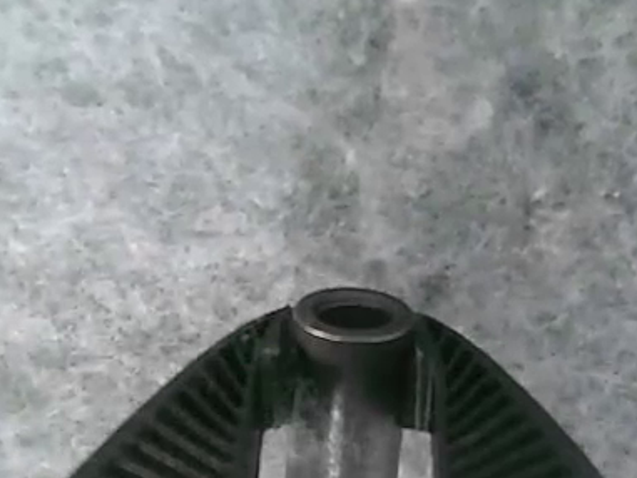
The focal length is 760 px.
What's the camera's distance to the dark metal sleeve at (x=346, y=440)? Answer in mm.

In camera coordinates, the dark metal sleeve at (x=346, y=440) has a depth of 117 mm.

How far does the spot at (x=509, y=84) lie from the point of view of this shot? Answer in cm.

The spot at (x=509, y=84) has a depth from the camera of 12.1 cm.

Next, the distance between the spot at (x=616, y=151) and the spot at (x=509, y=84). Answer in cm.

The real-world distance between the spot at (x=616, y=151) and the spot at (x=509, y=84) is approximately 2.2 cm.

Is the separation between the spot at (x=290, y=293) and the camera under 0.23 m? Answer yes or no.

yes

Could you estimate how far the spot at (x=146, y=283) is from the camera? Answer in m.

Seen from the camera, the spot at (x=146, y=283) lies at a depth of 0.144 m.

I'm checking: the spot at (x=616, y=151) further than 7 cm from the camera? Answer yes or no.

yes

